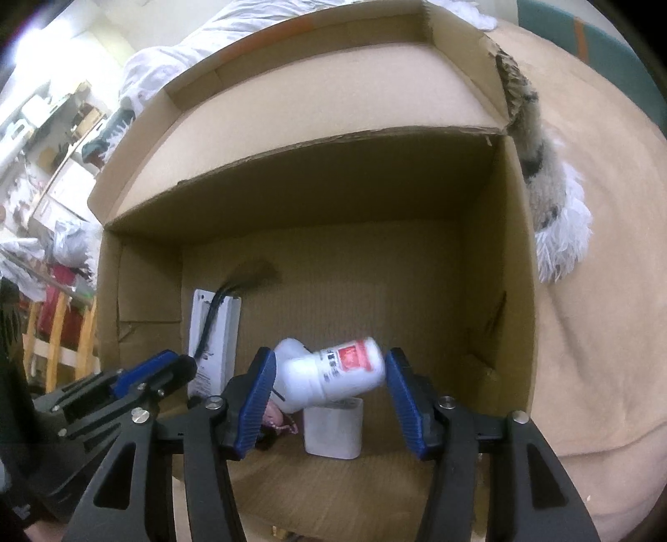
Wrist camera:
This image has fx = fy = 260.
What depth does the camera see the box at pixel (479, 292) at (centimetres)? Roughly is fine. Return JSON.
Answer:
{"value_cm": 13}
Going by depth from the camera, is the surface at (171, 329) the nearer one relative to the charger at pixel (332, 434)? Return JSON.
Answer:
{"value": false}
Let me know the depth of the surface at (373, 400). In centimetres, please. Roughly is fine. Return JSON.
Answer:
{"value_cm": 17}
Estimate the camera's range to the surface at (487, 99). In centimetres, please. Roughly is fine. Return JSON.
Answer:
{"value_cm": 7}
